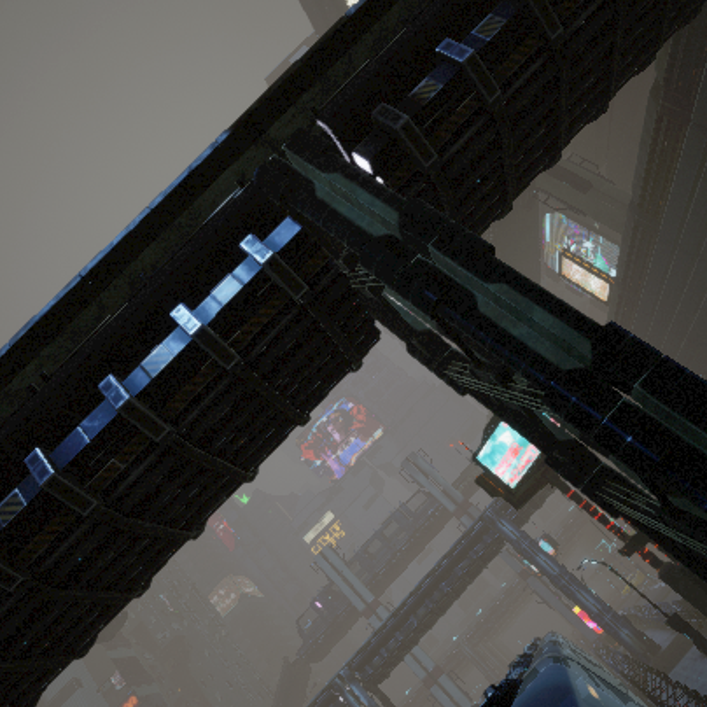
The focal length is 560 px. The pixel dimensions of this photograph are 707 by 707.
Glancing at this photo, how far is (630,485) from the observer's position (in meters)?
7.43

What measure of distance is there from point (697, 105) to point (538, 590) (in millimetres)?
46038

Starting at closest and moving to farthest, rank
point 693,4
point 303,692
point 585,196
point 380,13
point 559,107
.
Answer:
point 380,13 → point 559,107 → point 693,4 → point 585,196 → point 303,692

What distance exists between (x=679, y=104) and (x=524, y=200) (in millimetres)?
18256

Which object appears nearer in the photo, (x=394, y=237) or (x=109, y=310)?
(x=394, y=237)

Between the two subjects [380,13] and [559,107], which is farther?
[559,107]

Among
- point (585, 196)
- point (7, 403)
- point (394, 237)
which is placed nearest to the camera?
point (394, 237)

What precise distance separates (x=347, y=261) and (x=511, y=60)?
3.69 meters

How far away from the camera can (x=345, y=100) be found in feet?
27.5

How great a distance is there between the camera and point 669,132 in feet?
65.5

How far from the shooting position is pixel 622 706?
9199mm

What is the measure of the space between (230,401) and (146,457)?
1343 millimetres

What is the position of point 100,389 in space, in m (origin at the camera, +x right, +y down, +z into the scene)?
(-3.31, 0.52, 7.68)

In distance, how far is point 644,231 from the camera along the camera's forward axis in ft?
82.2

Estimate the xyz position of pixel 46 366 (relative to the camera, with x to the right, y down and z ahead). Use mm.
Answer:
(-4227, 233, 8162)

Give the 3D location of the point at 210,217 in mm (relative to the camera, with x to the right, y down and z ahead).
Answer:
(-1965, -1848, 8313)

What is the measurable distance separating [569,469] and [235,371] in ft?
16.2

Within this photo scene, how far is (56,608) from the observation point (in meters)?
7.98

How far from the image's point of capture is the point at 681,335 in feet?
89.9

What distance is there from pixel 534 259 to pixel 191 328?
40772mm

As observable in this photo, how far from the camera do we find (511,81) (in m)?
8.56

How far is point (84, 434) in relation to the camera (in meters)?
7.61

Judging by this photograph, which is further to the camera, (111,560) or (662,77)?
(662,77)
